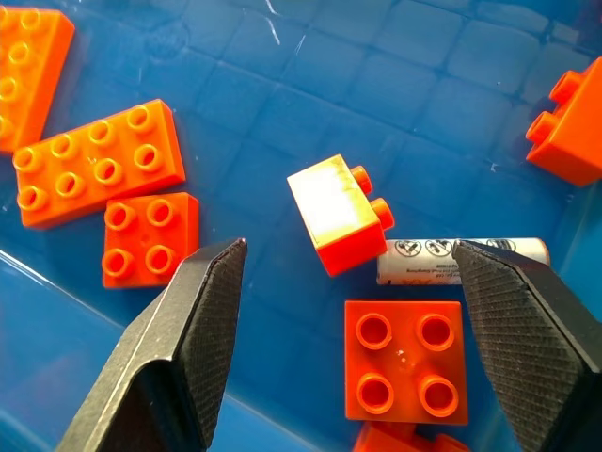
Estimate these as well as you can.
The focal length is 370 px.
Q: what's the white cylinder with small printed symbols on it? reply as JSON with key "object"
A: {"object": "battery"}
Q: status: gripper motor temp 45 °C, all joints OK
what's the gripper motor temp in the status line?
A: The gripper motor temp is 45 °C.
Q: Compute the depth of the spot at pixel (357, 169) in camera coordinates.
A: 12.9 cm
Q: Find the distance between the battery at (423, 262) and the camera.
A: 12.1 cm
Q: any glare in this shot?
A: yes, some bright reflections
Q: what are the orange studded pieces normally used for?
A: building things as toys
